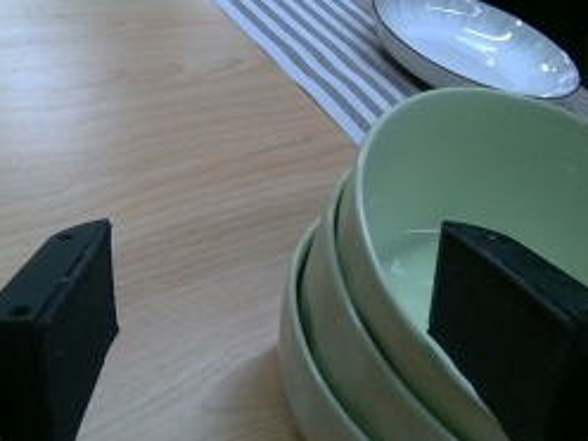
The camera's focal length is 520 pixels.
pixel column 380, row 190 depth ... 17.8 centimetres
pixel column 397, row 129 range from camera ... 16.7 centimetres
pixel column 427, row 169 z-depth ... 18.7 centimetres
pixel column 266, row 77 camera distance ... 37.4 centimetres
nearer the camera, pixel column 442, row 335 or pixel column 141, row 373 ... pixel column 442, row 335
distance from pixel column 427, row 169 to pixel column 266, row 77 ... 21.6 centimetres
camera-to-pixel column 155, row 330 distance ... 20.9 centimetres
